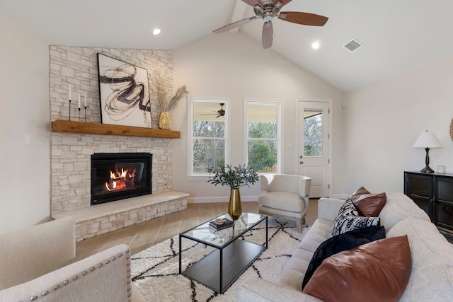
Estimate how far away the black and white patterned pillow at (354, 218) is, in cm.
162.5
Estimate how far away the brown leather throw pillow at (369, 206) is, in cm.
181.2
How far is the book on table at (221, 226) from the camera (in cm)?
212.1
